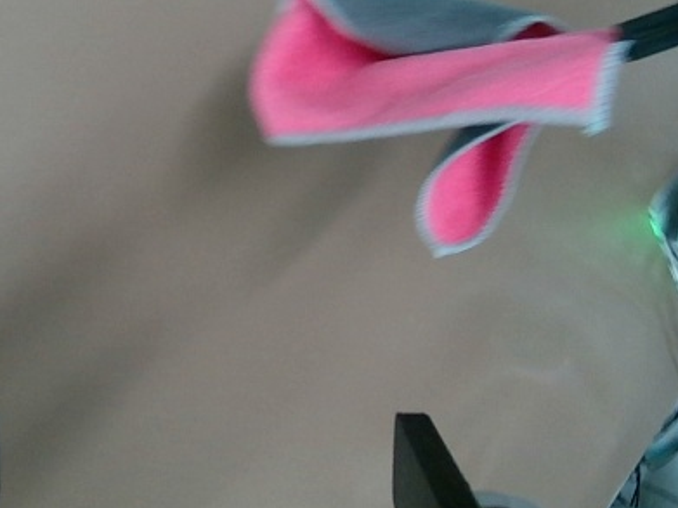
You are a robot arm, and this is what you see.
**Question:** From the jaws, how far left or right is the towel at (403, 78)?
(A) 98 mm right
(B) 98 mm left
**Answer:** A

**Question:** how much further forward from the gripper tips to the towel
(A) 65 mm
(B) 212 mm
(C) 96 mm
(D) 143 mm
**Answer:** B

